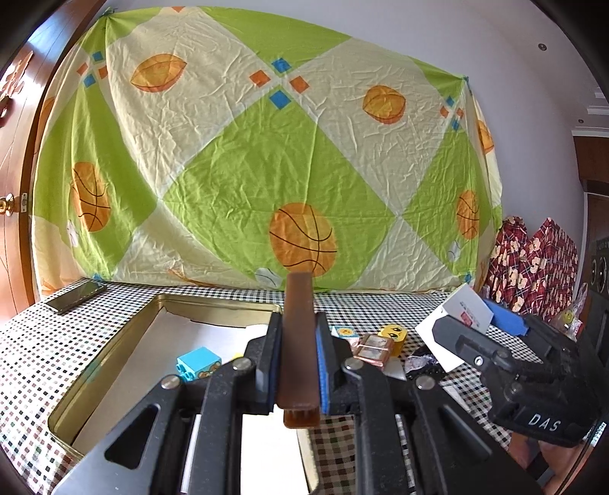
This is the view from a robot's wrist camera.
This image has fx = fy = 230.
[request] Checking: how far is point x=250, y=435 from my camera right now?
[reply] Approximately 157 mm.
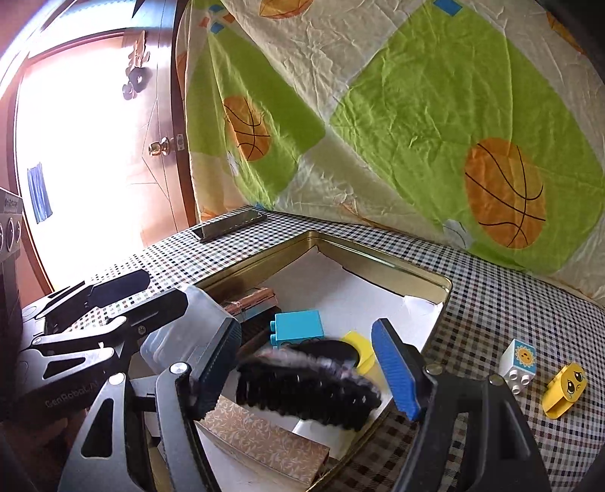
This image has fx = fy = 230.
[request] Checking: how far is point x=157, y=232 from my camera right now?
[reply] Approximately 919 mm.
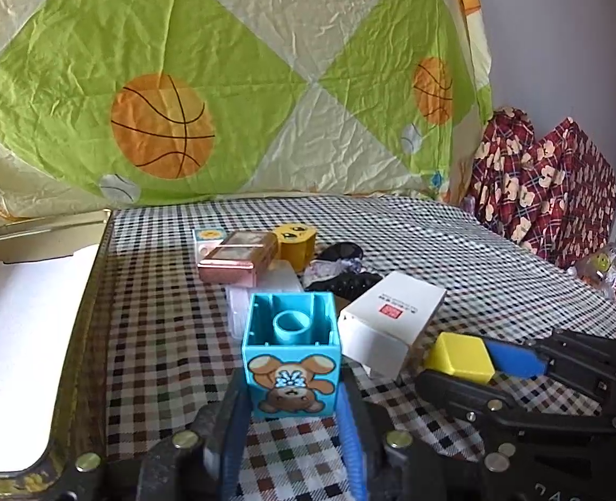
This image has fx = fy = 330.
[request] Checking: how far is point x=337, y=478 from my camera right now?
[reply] Approximately 129 mm.
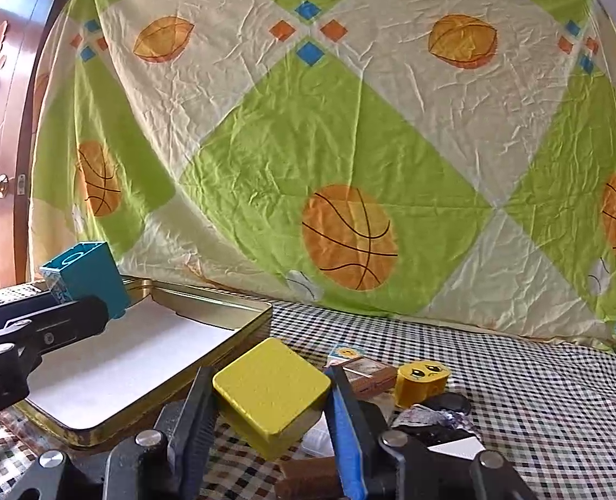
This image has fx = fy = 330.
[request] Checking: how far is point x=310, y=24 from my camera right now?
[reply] Approximately 492 mm.
